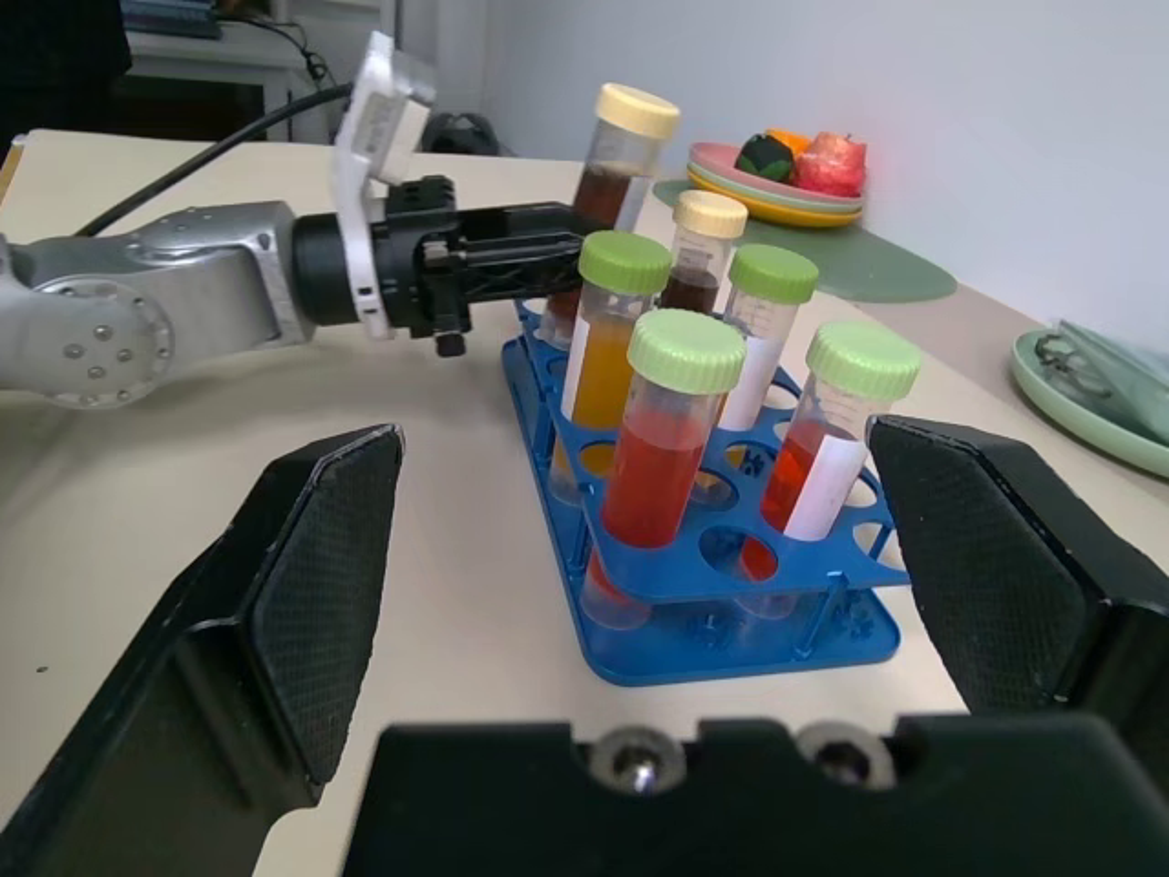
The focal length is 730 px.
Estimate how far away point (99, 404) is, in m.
0.273
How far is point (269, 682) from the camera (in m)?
0.065
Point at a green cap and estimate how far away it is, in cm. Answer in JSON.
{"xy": [684, 351], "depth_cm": 19.7}
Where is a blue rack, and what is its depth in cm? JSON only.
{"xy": [696, 638], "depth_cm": 25.6}
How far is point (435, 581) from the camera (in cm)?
26.9
